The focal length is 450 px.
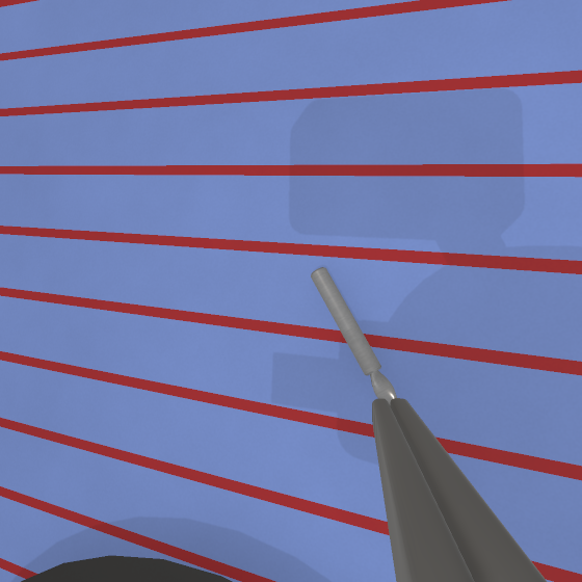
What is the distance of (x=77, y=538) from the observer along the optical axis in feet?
0.51

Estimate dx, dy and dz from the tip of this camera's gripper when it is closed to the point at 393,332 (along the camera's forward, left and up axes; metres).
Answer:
(0.013, -0.004, 0.018)

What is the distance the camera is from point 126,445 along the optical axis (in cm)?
15.2

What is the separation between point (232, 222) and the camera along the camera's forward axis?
0.480 ft

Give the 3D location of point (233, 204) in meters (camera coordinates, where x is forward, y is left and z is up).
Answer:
(0.147, 0.019, 0.028)

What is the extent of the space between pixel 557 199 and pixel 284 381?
89 mm

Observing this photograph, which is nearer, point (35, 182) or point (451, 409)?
point (451, 409)

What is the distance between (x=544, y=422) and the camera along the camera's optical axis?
11.1 cm

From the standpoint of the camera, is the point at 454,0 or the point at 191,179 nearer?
the point at 454,0

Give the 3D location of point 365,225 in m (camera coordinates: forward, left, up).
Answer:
(0.131, -0.022, 0.019)

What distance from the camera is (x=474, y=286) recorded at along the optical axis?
0.12 metres

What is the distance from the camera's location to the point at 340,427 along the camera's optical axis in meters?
0.13

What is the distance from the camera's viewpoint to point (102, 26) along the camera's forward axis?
17.4 centimetres

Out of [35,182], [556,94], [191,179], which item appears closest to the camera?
[556,94]

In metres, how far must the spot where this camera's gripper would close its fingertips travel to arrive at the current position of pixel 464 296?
0.04

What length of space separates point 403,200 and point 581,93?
0.167 ft

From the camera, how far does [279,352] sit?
13.7 cm

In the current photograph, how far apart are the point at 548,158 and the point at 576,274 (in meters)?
0.03

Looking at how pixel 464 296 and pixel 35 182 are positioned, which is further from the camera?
pixel 35 182

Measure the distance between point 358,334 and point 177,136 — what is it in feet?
0.31

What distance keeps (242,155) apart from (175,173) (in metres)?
0.03

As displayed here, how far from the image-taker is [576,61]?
4.58 inches

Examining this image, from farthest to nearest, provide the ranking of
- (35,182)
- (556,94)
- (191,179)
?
1. (35,182)
2. (191,179)
3. (556,94)

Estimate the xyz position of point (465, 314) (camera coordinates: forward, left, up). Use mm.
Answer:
(120, -46, -6)

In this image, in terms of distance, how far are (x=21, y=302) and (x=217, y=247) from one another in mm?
88

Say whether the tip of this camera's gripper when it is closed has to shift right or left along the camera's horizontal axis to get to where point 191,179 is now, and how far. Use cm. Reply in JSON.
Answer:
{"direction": "left", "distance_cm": 5.8}
